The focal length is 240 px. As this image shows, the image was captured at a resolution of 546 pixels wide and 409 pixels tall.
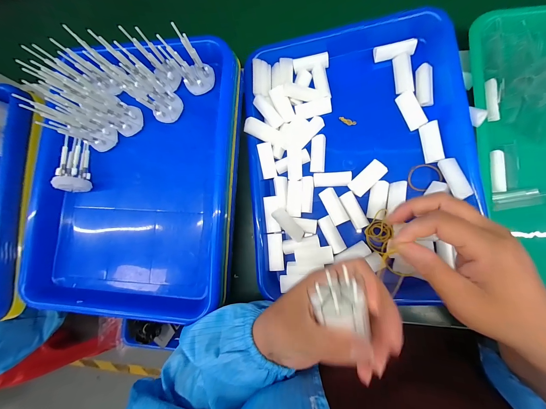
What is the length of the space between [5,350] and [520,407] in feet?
3.33

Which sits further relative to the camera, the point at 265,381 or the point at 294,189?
the point at 294,189

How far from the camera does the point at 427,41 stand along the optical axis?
11.05 inches

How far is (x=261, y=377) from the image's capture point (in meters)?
0.21

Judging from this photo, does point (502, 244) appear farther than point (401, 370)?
No

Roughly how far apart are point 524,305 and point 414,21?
12.19 inches

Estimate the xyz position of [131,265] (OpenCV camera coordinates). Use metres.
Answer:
(-0.176, 0.076, 0.294)

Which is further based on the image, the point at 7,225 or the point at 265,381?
the point at 7,225

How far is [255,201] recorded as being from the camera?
292 mm

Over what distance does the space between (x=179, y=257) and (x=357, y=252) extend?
0.703 feet

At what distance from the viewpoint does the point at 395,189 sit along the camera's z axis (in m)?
0.28

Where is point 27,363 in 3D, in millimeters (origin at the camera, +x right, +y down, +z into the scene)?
(-756, 492, 726)

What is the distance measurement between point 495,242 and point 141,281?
346 millimetres

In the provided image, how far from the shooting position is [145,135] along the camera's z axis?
312mm

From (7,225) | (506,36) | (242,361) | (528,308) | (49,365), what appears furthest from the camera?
(49,365)

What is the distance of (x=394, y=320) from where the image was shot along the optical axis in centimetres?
16.9

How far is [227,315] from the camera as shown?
0.24m

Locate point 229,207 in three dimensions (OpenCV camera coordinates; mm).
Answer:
(-52, 4, 279)

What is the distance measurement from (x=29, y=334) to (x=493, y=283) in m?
1.05

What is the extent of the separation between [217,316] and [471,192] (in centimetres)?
29.1

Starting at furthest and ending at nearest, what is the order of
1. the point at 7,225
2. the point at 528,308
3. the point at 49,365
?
the point at 49,365
the point at 7,225
the point at 528,308

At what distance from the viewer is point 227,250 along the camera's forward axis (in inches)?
10.86

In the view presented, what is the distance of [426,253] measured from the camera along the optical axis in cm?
17.8
